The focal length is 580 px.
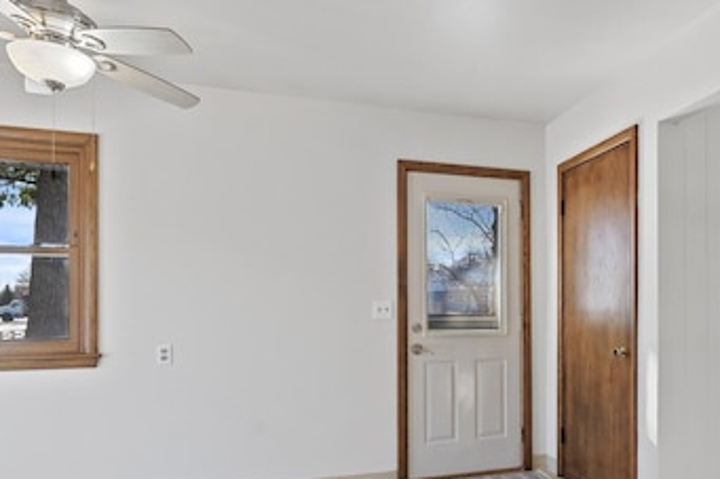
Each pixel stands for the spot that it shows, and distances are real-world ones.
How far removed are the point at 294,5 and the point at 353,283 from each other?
1.68 meters

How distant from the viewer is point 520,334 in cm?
394

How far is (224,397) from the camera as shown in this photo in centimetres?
363

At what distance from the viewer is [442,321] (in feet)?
12.8

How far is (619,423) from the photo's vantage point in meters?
2.96

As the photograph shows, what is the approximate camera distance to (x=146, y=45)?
236 centimetres

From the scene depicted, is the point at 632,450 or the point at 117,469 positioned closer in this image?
the point at 632,450

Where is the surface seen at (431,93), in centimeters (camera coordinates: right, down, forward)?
(47, -88, 370)

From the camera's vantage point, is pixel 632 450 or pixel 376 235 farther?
pixel 376 235

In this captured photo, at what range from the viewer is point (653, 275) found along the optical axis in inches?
108

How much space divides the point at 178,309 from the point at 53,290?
652 mm

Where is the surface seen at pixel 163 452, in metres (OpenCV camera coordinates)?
(-1.12, 1.27, 3.56)

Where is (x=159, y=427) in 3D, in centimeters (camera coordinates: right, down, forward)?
(-114, 112, 357)

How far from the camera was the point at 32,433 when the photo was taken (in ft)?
11.4

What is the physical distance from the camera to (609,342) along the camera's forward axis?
3134mm

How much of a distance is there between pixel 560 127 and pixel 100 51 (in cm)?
274

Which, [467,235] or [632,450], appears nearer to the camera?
[632,450]

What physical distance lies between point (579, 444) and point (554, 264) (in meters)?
1.24

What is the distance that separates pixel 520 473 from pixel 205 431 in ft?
6.81

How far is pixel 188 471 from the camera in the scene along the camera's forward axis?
11.7 feet

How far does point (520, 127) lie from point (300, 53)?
1.68 m
